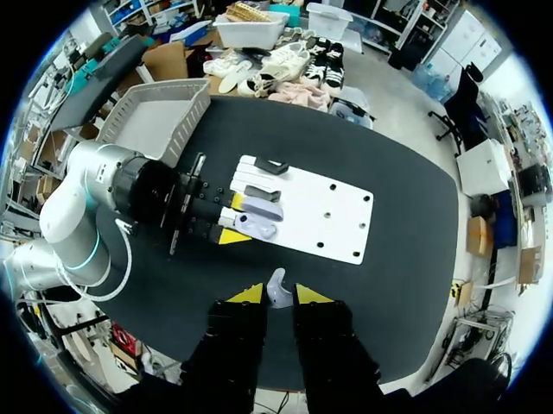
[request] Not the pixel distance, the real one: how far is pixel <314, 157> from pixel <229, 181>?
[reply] 19.0 centimetres
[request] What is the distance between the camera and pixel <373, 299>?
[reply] 33.7 centimetres
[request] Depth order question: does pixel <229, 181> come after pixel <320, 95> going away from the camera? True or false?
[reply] false
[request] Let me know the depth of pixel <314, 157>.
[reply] 38.3 centimetres
